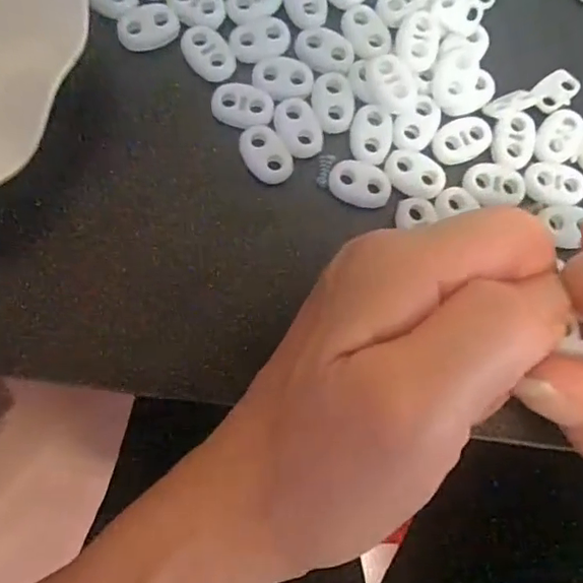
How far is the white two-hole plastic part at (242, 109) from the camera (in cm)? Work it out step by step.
Edges: (210, 106), (274, 106)
Real size: about 2.3 cm
Apparent size = 274 - 210 = 64 px
Focal length: about 580 px
Depth = focal length * real size / apparent size = 580 * 2.3 / 64 = 20.8 cm
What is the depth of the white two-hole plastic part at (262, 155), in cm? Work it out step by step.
Edges: (248, 128), (282, 183)
Real size: about 2.3 cm
Apparent size = sqrt((282 - 248)^2 + (183 - 128)^2) = 65 px
Depth = focal length * real size / apparent size = 580 * 2.3 / 65 = 20.5 cm
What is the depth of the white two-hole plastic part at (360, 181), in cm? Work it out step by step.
Edges: (328, 185), (391, 185)
Real size: about 2.3 cm
Apparent size = 391 - 328 = 63 px
Depth = focal length * real size / apparent size = 580 * 2.3 / 63 = 21.2 cm
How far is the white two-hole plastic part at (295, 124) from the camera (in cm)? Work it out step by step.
Edges: (283, 100), (314, 156)
Real size: about 2.3 cm
Apparent size = sqrt((314 - 283)^2 + (156 - 100)^2) = 64 px
Depth = focal length * real size / apparent size = 580 * 2.3 / 64 = 20.8 cm
